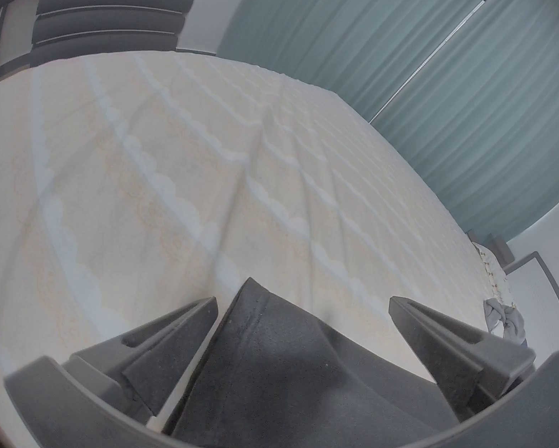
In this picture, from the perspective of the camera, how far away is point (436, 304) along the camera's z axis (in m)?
0.224

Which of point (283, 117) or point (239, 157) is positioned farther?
point (283, 117)

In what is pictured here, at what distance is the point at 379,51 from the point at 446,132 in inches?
29.58

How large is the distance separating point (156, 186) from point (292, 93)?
0.472m

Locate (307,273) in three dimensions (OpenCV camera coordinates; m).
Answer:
(0.022, 0.040, 0.147)

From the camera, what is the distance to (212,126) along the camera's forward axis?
189 mm

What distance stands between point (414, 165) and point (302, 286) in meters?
1.498

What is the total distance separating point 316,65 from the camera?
1107 mm

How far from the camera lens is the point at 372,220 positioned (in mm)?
254

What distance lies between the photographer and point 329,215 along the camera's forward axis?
0.205 metres

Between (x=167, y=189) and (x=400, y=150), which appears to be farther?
(x=400, y=150)

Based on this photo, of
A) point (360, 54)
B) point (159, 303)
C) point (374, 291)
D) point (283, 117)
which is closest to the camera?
point (159, 303)

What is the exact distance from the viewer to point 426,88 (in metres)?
0.821

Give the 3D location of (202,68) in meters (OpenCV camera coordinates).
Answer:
(-0.150, -0.279, 0.262)

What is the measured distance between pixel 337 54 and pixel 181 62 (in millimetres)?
1345

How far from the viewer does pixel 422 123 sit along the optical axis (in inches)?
37.93

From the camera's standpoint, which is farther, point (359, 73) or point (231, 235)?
point (359, 73)

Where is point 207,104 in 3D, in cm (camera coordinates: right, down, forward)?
(-9.8, -15.3, 20.8)

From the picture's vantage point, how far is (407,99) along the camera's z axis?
36.81 inches

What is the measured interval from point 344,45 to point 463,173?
4.331ft

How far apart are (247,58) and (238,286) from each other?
1.967 meters

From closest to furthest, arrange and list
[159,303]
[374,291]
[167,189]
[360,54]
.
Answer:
1. [159,303]
2. [167,189]
3. [374,291]
4. [360,54]

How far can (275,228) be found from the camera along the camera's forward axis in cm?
15.7
